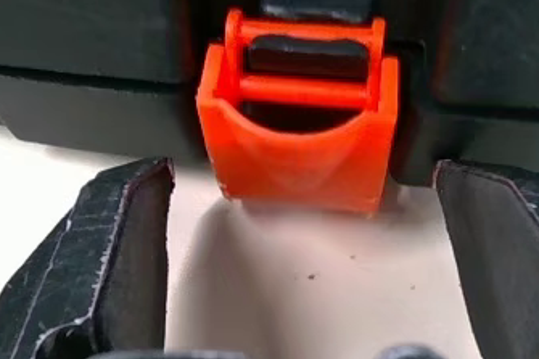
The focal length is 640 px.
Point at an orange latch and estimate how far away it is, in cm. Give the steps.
Pixel: (335, 166)
Edges: (198, 95), (396, 119)
Size in pixels = √((396 − 198)² + (119 − 95)²) = 199 px
Physical size ≈ 2.7 cm
Distance from the camera = focal length × physical size ÷ size in pixels = 640 × 2.7 ÷ 199 = 8.7 cm
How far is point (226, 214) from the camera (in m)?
0.125
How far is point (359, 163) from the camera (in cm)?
9.5
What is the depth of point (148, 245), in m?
0.092
